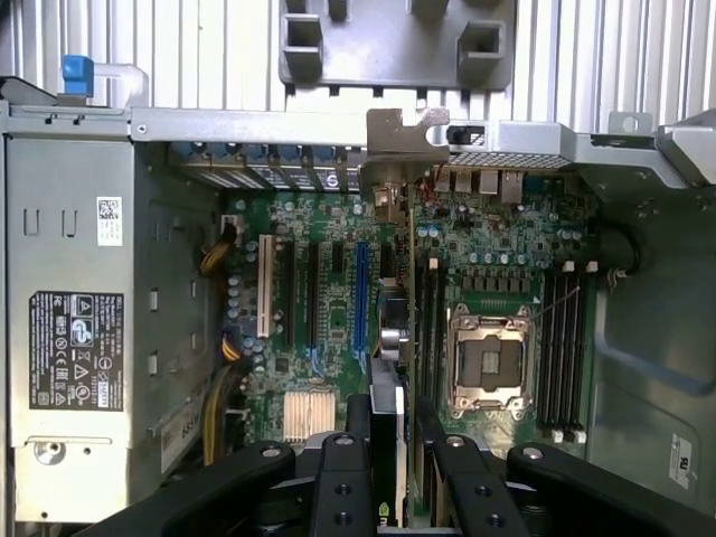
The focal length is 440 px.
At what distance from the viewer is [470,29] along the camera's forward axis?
35.3cm

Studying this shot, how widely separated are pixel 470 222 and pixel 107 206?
0.884ft

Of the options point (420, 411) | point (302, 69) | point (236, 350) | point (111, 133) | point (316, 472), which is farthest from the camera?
point (302, 69)

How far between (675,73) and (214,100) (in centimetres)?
41.3

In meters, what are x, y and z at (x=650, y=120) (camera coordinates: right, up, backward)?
(0.163, 0.086, -0.245)

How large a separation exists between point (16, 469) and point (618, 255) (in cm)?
43.3

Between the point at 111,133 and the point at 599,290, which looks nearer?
the point at 111,133

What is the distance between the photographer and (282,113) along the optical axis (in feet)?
0.744

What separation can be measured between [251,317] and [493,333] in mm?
209

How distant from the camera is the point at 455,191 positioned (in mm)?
371

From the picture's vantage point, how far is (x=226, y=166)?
27.1 cm

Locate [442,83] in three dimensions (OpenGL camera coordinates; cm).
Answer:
(7.4, 16.8, -38.9)

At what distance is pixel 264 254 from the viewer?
369mm

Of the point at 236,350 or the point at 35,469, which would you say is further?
the point at 236,350

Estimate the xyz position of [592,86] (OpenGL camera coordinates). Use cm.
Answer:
(21.0, 16.7, -39.3)

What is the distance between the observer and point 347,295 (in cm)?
37.9

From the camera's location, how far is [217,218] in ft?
1.205

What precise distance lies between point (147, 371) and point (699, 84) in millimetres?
507

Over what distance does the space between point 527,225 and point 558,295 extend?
0.220ft

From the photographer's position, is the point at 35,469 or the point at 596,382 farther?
the point at 596,382

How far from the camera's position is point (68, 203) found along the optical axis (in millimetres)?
231

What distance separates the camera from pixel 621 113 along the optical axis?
0.246m

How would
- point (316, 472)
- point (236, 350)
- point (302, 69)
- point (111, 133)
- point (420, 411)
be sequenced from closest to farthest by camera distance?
point (316, 472) < point (420, 411) < point (111, 133) < point (236, 350) < point (302, 69)
